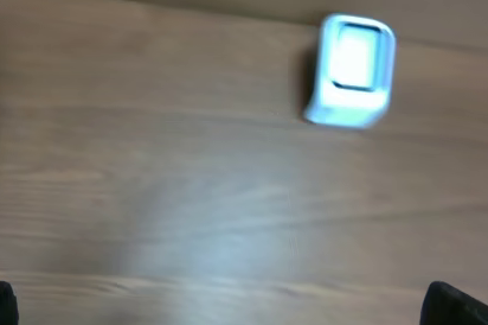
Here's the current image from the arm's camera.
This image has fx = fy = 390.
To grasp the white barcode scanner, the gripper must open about 0.100 m.
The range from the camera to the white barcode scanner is 0.484 m.
